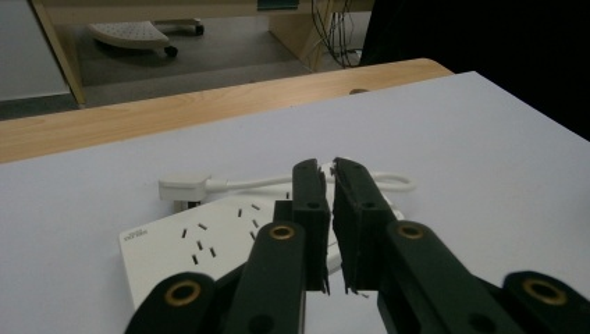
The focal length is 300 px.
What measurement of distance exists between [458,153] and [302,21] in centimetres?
152.8

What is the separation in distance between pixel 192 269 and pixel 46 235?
0.126 metres

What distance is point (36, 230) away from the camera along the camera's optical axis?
0.232 m

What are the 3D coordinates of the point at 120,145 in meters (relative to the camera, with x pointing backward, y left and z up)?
(-0.304, 0.177, 0.022)

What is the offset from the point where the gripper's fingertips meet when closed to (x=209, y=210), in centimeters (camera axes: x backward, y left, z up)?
(-12.3, 7.7, -2.7)

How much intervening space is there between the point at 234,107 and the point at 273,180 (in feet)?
0.653

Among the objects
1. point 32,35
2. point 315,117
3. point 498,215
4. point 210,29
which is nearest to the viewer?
point 498,215

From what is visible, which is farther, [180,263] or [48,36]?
[48,36]

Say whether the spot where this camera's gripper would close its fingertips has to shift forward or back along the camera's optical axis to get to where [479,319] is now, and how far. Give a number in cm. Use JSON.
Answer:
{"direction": "back", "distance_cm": 6.5}

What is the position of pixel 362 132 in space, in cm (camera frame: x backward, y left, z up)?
(-37.7, -8.4, 4.3)

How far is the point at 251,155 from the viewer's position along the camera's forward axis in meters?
0.322

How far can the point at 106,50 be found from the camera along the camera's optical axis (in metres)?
1.582

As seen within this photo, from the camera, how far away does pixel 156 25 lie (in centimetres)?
178.8

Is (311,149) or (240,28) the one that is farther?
(240,28)

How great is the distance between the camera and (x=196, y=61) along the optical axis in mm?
1632

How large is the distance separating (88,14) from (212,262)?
1265 millimetres

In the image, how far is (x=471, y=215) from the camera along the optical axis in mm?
308

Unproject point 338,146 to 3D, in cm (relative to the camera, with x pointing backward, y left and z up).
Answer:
(-35.3, -5.1, 2.4)

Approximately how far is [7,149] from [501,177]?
54.2 cm

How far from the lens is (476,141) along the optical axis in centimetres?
40.2

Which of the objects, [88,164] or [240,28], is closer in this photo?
[88,164]

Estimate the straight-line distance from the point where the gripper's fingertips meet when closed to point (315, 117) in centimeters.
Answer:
28.0

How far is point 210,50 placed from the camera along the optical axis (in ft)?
5.719

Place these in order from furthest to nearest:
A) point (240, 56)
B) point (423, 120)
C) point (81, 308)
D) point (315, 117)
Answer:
point (240, 56)
point (423, 120)
point (315, 117)
point (81, 308)

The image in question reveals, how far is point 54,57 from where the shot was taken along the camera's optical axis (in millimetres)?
1120

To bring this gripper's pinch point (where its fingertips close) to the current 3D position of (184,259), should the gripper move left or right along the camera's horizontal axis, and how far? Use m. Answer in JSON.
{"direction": "left", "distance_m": 0.086}

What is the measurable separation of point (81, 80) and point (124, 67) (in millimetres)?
202
